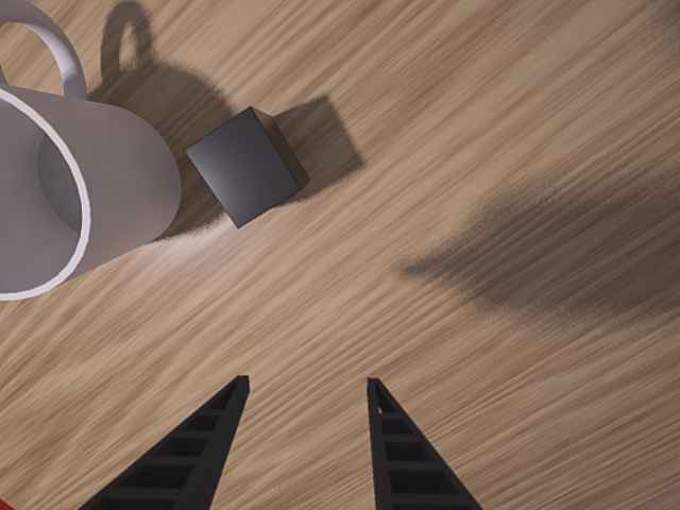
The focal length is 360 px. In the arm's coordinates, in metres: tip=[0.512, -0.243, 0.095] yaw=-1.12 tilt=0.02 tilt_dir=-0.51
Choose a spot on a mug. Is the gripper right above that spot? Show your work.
Mug: pixel (101, 163)
Spot straight below the gripper: (322, 279)
Gap right in the image ≈ -0.090 m
Gap up in the image ≈ 0.077 m
Image right, in the arm's axes = (cos(yaw), sin(yaw)) = (cos(-1.12), sin(-1.12)) = (0.436, -0.900)
Image up, in the arm's axes = (-sin(yaw), cos(yaw)) = (0.900, 0.436)
Move = gap right × image right + gap up × image up = -0.090 × (0.436, -0.900) + 0.077 × (0.900, 0.436) = (0.030, 0.115) m
Goal = tip + move = (0.512, -0.243) + (0.030, 0.115) = (0.542, -0.128) m
Distance to move = √(0.030² + 0.115²) = 0.119 m
Lined up (within 0.02 m)? 0.119 ≥ 0.02, so no
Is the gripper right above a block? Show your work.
Block: pixel (248, 165)
Spot straight below the gripper: (322, 279)
Gap right in the image ≈ -0.033 m
Gap up in the image ≈ 0.077 m
Image right, in the arm's axes = (cos(yaw), sin(yaw)) = (cos(-1.12), sin(-1.12)) = (0.436, -0.900)
Image up, in the arm's axes = (-sin(yaw), cos(yaw)) = (0.900, 0.436)
Move = gap right × image right + gap up × image up = -0.033 × (0.436, -0.900) + 0.077 × (0.900, 0.436) = (0.055, 0.063) m
Goal = tip + move = (0.512, -0.243) + (0.055, 0.063) = (0.567, -0.180) m
Distance to move = √(0.055² + 0.063²) = 0.084 m
Lined up (within 0.02 m)? 0.084 ≥ 0.02, so no
